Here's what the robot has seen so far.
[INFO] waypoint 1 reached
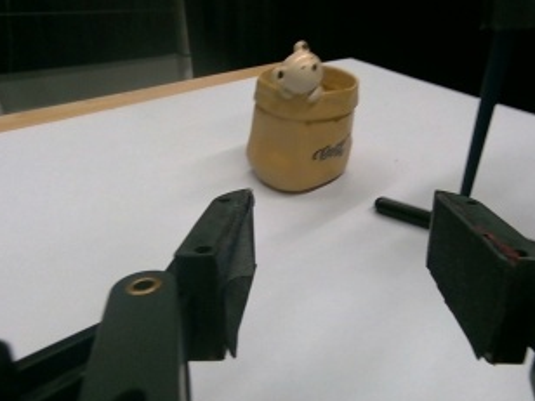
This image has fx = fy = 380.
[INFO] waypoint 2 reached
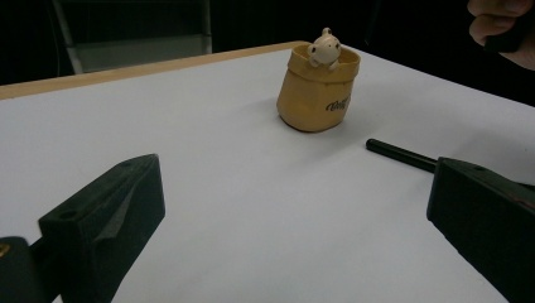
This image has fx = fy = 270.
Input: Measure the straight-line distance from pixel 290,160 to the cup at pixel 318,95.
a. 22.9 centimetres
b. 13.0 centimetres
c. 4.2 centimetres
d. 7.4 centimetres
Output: d
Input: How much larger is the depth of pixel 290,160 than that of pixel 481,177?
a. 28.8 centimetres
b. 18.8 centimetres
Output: b
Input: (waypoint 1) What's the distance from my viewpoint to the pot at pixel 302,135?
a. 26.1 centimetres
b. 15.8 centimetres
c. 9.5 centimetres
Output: a
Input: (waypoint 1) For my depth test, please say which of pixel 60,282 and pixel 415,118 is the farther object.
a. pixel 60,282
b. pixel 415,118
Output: b
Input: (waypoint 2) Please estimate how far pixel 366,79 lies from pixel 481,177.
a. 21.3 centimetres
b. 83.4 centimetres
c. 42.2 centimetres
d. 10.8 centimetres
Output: c
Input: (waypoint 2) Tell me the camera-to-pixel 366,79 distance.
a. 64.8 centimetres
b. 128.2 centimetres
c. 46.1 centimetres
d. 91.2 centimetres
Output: c
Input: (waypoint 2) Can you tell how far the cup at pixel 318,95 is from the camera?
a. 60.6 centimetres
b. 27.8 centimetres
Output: b
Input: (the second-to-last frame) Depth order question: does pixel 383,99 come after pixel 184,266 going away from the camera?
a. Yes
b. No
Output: a
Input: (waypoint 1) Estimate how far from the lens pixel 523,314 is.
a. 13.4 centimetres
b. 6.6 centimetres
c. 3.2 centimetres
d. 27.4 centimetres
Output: b
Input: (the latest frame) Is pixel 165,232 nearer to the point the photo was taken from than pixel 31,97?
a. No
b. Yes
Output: b
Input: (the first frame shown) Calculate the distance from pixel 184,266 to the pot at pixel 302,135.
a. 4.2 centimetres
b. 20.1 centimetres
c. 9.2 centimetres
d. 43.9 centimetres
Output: b
